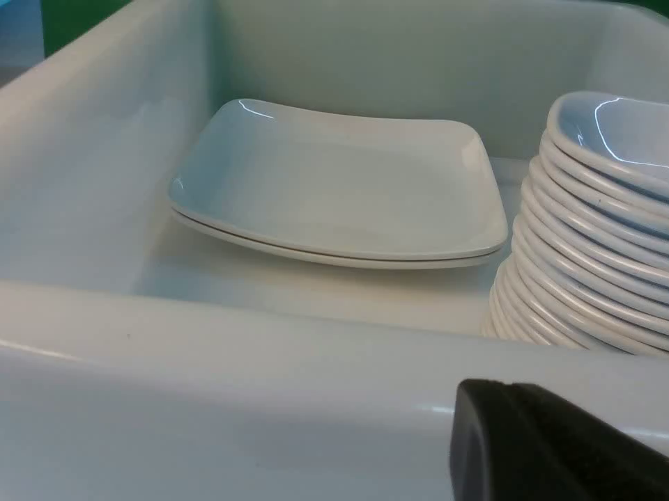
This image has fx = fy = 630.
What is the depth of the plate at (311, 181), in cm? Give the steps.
Real size ≈ 22.9 cm
Edges: (181, 166), (500, 200)
Apparent size = √((500 - 181)² + (200 - 166)²) = 321 px
Distance = focal length · real size / apparent size = 630 · 22.9 / 321 = 44.9 cm
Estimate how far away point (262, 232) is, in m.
0.416
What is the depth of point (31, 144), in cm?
26.6
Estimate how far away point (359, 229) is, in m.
0.430
